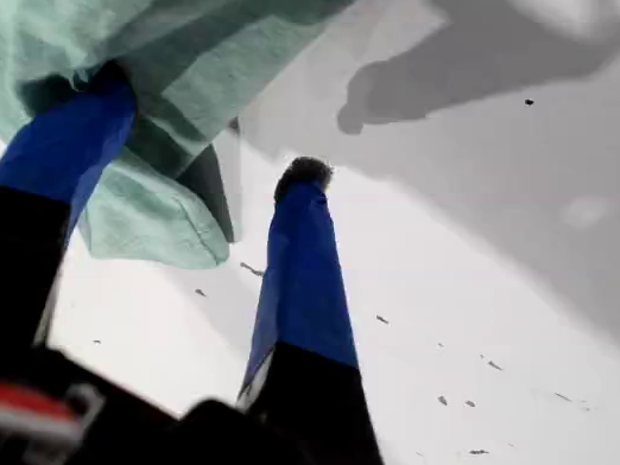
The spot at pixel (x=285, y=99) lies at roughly 163 mm from the camera.
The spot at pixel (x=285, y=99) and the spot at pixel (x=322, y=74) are 14 mm apart.
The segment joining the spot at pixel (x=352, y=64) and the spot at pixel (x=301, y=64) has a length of 14 mm.
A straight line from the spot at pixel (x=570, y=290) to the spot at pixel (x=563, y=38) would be 68 mm long.
